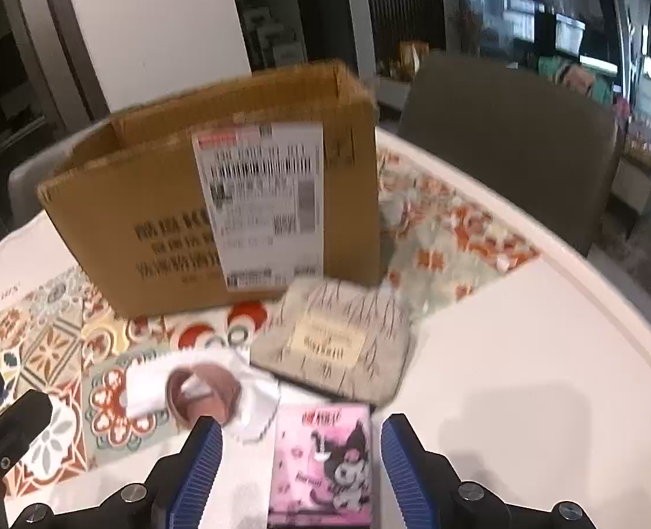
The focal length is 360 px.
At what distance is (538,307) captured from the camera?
0.829 feet

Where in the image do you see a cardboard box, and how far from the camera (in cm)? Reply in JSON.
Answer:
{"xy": [207, 207], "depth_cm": 21.6}

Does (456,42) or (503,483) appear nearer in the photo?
(503,483)

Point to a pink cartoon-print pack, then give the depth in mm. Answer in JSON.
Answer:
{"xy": [325, 465], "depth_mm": 157}

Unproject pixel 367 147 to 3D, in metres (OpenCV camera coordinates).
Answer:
(0.024, -0.069, 0.200)

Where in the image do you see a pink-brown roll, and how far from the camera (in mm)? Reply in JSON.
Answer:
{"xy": [202, 386], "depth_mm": 214}

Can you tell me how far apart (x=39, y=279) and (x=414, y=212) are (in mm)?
475

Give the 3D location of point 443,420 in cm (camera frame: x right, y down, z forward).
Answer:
(7.3, 9.1, 19.5)

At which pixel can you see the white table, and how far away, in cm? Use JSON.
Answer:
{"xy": [556, 392], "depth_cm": 19.7}

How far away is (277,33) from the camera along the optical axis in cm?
311.1

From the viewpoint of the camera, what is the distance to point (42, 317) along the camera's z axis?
31.1cm

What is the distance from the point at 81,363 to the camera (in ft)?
0.838

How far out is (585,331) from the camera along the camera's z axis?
22.9 centimetres

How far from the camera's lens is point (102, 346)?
267 mm

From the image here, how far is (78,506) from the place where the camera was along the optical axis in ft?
0.522

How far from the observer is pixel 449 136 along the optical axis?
493 mm

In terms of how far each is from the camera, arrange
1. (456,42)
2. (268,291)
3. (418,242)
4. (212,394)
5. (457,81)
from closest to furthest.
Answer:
(212,394)
(268,291)
(418,242)
(457,81)
(456,42)

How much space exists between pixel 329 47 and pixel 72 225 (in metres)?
3.212

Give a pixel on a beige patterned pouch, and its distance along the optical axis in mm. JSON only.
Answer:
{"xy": [336, 344], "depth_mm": 229}

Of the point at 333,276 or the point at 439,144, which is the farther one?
the point at 439,144

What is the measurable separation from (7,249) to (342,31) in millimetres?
2839

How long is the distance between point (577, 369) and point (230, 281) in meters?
0.268
